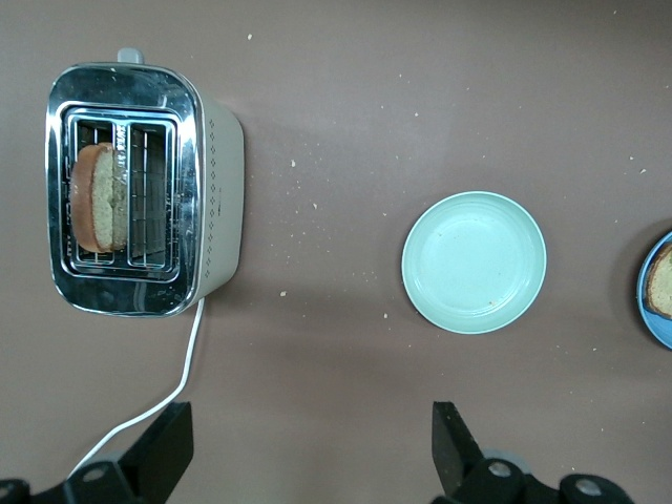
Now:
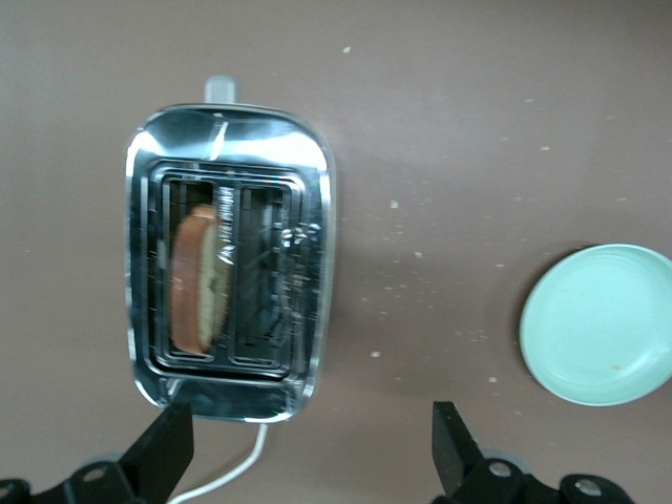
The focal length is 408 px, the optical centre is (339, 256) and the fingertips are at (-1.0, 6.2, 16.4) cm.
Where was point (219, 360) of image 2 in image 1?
[119, 263]
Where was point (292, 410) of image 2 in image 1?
[179, 305]
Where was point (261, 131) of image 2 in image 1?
[146, 82]
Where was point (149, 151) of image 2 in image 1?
[61, 97]
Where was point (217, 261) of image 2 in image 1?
[115, 182]
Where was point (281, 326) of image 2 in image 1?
[169, 236]
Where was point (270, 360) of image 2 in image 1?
[160, 265]
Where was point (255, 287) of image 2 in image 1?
[157, 214]
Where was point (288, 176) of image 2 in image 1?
[167, 116]
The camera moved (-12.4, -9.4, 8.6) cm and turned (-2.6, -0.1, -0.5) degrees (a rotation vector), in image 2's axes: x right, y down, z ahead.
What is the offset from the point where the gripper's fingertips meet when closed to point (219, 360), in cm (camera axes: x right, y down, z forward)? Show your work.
In image 1: (119, 263)
Lens distortion: small
Corrected for the turn = (119, 263) rotated by (2.6, 0.1, 0.5) degrees = (120, 243)
Shift in y = 243 − 360 = -117 px
Pixels from centre = 243 − 256 = -13 px
Depth = (focal length × move down − pixels from centre × move ahead) ÷ shift = (408 × (-9.4) − (-13) × 8.6) ÷ (-117) = (-3835.2 − (-111.8)) ÷ (-117) = -3723.4 ÷ (-117) = 31.8 cm
Right of the camera = (x − centre x) × depth ÷ focal length = (219 − 339) × 31.8 ÷ 408 = -9.4 cm
Down from the camera = (y − centre y) × depth ÷ focal length = (360 − 256) × 31.8 ÷ 408 = 8.1 cm
Offset = (right, down, depth) − fingertips = (-9.4, 8.1, 31.8) − (-1.0, 6.2, 16.4) = (-8.4, 1.9, 15.4) cm
Would closing now pinch that exact spot? no
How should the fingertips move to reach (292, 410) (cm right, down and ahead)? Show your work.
In image 1: (179, 305)
Lens distortion: small
Corrected for the turn = (179, 305) rotated by (2.6, 0.1, 0.5) degrees = (180, 285)
Shift in y = 285 − 410 = -125 px
Pixels from centre = 285 − 256 = 29 px
Depth = (focal length × move down − pixels from centre × move ahead) ÷ shift = (408 × (-9.4) − 29 × 8.6) ÷ (-125) = (-3835.2 − 249.4) ÷ (-125) = -4084.6 ÷ (-125) = 32.7 cm
Right of the camera = (x − centre x) × depth ÷ focal length = (292 − 339) × 32.7 ÷ 408 = -3.8 cm
Down from the camera = (y − centre y) × depth ÷ focal length = (410 − 256) × 32.7 ÷ 408 = 12.3 cm
Offset = (right, down, depth) − fingertips = (-3.8, 12.3, 32.7) − (-1.0, 6.2, 16.4) = (-2.8, 6.1, 16.3) cm
Would closing now pinch that exact spot? no
